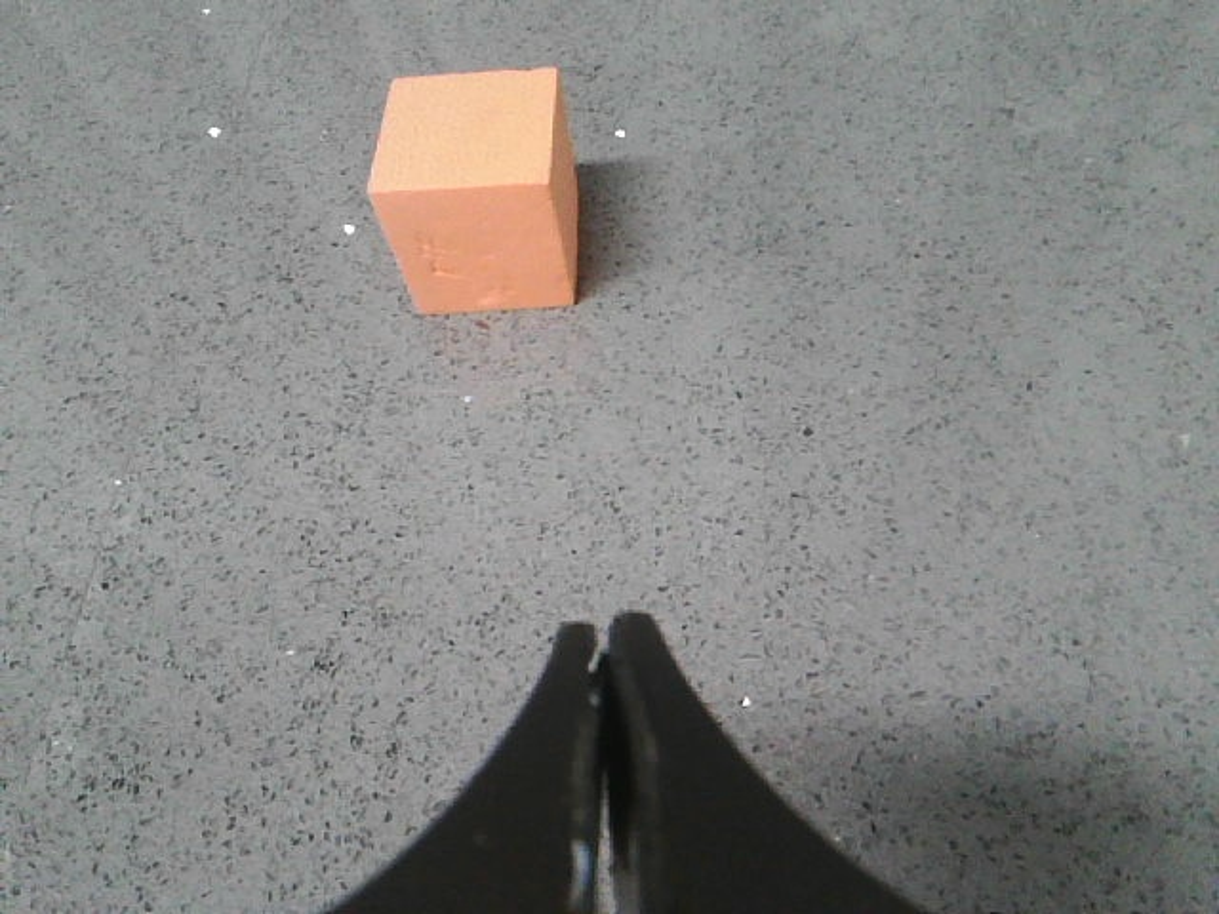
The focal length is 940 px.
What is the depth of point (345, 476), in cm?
32.1
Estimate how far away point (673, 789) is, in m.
0.076
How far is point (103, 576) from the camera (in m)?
0.310
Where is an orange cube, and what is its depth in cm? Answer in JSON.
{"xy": [471, 185], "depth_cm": 30.3}
